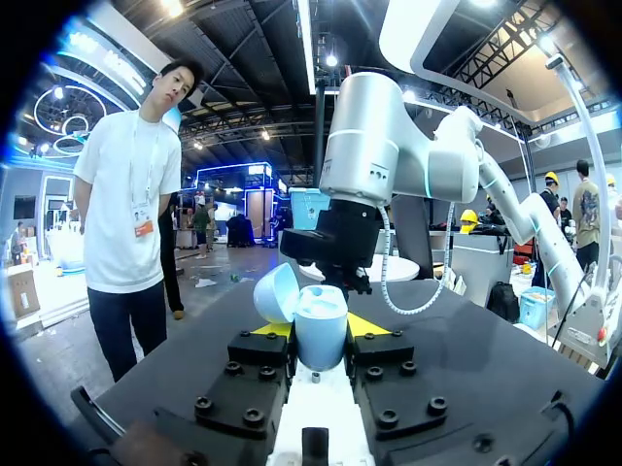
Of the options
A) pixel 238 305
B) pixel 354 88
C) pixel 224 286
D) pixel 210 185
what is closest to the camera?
pixel 354 88

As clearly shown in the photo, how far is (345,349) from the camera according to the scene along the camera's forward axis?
0.094 m

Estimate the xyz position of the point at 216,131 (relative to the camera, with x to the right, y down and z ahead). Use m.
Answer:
(-3.081, -3.144, 4.900)

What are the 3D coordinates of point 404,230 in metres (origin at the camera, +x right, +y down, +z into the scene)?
(0.532, -0.045, 1.215)

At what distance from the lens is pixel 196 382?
0.172 meters

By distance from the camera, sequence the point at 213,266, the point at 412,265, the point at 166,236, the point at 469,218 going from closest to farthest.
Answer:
the point at 412,265, the point at 166,236, the point at 469,218, the point at 213,266

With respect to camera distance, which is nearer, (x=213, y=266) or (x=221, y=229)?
(x=213, y=266)

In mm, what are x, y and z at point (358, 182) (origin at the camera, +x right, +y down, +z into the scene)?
(41, -61, 217)

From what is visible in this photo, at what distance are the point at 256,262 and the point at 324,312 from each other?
4111 mm

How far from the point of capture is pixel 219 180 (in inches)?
233.51

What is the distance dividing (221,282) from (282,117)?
4.689 metres

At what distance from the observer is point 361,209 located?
0.235 meters

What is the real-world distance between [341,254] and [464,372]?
0.243m

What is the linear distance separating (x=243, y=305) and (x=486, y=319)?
0.563m

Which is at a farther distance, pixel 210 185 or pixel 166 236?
pixel 210 185

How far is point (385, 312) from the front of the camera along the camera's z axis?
16.67 inches

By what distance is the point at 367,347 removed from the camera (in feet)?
0.248

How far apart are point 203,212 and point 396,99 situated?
5.292 metres

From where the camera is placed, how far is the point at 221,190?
19.353 feet

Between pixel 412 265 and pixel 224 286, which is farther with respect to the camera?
pixel 224 286

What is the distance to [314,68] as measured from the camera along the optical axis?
7.565 ft

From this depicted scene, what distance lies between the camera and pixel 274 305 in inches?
3.69

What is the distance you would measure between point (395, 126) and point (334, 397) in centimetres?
32.7
